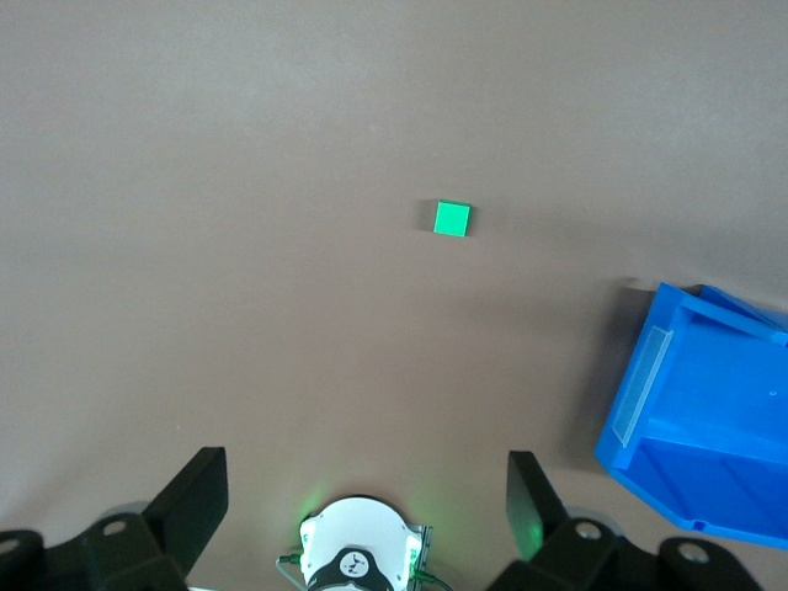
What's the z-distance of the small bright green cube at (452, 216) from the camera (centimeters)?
approx. 53.9 centimeters
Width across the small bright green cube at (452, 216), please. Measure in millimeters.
approx. 36 millimeters
